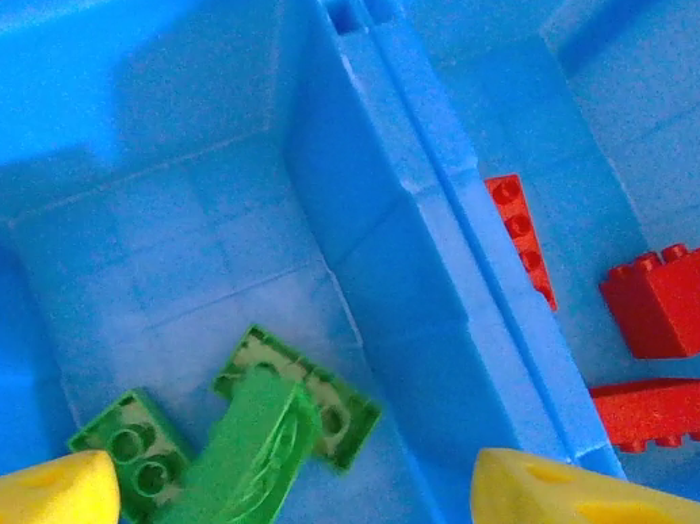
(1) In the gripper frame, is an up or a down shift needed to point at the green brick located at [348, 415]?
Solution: Shift down.
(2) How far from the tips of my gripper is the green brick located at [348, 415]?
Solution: Looks like 0.100 m.
